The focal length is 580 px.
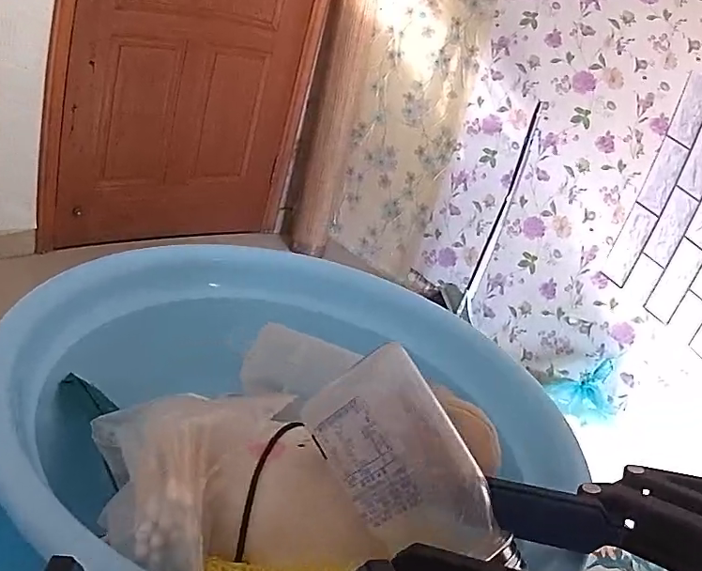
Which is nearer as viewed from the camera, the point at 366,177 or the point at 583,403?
the point at 583,403

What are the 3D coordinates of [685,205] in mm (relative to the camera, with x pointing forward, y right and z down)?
(1227, 816, -237)

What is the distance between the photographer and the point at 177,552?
0.14m

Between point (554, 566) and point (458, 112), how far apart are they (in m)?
1.63

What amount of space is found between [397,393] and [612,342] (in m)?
1.39

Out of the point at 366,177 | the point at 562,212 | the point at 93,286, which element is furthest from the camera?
the point at 366,177

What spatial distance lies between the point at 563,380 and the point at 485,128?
72.2 cm

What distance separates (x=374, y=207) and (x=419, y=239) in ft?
0.69

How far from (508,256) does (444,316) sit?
52.41 inches

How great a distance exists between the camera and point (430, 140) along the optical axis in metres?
1.75

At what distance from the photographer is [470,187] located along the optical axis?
1.66 metres

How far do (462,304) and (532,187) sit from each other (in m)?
0.39

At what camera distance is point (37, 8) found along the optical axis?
4.043ft

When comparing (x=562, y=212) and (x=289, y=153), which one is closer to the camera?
(x=562, y=212)

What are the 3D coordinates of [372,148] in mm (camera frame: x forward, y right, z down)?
(1906, 84, -458)

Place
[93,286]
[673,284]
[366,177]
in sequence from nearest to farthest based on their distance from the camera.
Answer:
[93,286]
[673,284]
[366,177]

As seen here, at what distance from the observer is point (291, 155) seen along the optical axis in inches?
81.40

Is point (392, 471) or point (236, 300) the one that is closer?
point (392, 471)

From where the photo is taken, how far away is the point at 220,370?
0.32m

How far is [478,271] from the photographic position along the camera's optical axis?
4.830 feet

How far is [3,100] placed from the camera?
128.7cm

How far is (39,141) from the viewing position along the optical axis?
141.5 cm

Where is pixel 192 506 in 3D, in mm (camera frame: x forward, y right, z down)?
(144, -42, 60)
